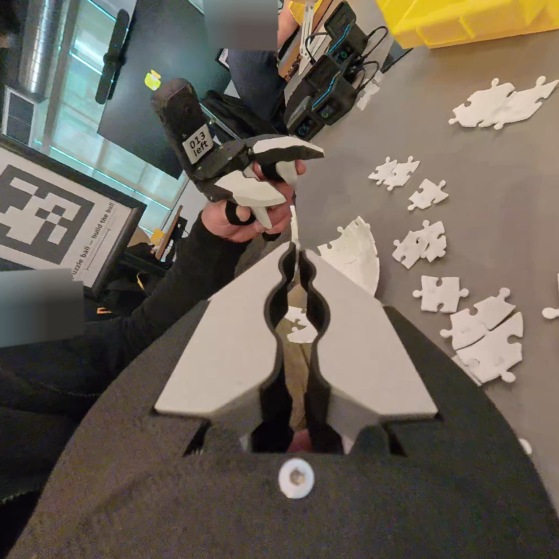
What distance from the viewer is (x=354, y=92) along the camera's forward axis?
53.6 centimetres

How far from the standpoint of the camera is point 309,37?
111.5 centimetres

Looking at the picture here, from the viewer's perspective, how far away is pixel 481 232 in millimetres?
197

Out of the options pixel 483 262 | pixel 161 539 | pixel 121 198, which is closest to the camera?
pixel 161 539

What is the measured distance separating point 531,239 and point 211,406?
0.662 feet

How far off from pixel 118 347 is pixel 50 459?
0.171m

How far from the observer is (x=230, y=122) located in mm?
1761

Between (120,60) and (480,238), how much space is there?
12.884 feet

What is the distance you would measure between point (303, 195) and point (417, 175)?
0.264m

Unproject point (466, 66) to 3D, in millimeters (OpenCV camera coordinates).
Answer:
(192, -218, 287)

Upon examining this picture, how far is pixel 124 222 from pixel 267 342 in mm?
712

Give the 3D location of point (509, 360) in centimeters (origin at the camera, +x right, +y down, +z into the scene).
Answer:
(12.2, 4.3, 14.9)

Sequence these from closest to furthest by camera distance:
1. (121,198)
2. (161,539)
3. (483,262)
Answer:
(161,539)
(483,262)
(121,198)

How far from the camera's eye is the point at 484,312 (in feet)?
0.560

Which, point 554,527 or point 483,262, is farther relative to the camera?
point 483,262

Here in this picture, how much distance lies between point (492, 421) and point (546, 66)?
0.939ft

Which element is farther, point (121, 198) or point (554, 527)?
point (121, 198)

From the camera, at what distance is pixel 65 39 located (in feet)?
13.284

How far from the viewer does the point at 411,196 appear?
27.6 cm

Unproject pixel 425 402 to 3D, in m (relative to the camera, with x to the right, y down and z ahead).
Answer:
(0.033, 0.028, 0.065)

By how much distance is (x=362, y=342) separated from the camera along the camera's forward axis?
80 mm

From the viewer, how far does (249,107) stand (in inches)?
74.58
